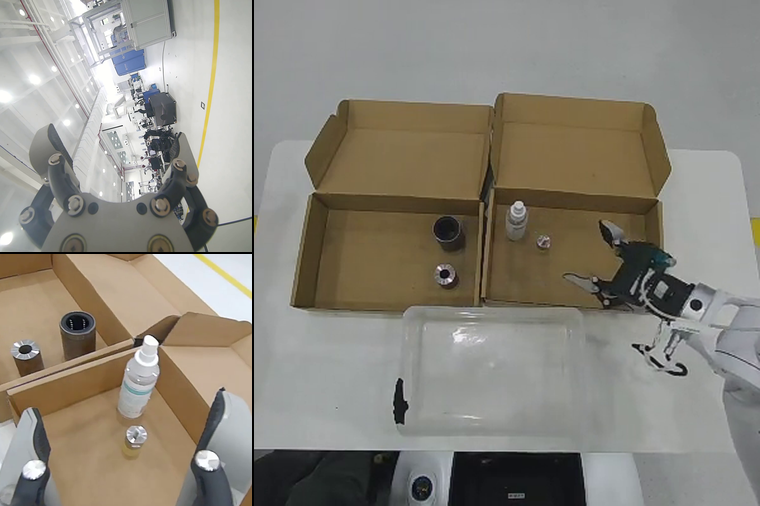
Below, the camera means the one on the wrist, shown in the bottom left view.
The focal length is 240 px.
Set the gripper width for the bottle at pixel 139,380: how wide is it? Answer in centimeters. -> The bottle at pixel 139,380: about 3.9 centimetres.
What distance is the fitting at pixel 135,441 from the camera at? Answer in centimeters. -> 29.0 centimetres from the camera.
